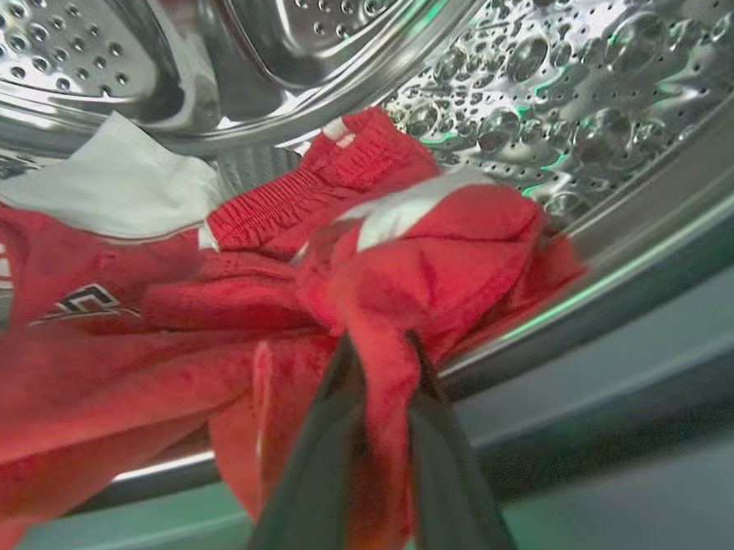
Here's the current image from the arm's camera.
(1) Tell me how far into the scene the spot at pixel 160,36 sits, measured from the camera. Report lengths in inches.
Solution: About 10.8 inches
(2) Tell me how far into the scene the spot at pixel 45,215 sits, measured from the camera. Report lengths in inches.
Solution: About 9.6 inches
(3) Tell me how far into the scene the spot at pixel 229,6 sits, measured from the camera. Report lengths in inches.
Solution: About 10.5 inches
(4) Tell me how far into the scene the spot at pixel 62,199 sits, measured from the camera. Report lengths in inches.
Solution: About 10.4 inches
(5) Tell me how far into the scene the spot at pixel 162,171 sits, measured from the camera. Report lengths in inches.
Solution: About 11.6 inches
